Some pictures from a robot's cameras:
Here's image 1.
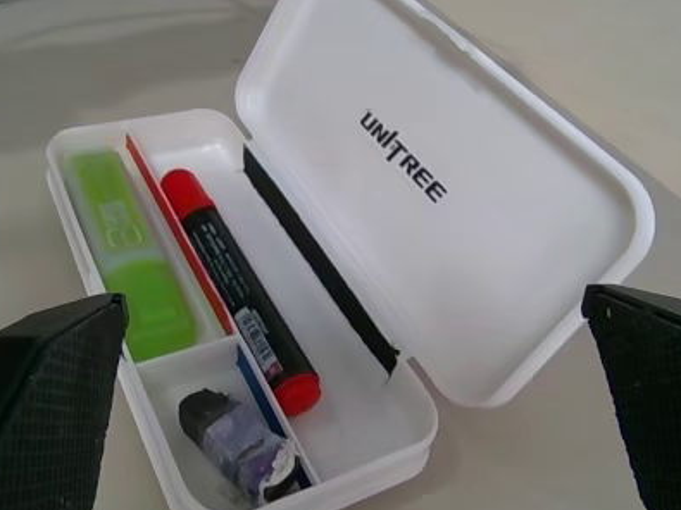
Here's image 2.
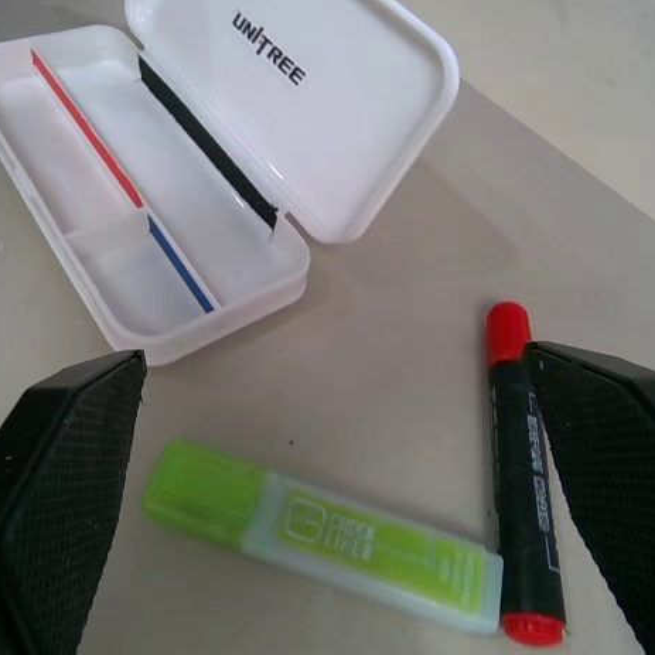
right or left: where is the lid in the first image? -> right
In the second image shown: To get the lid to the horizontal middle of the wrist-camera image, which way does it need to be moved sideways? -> right
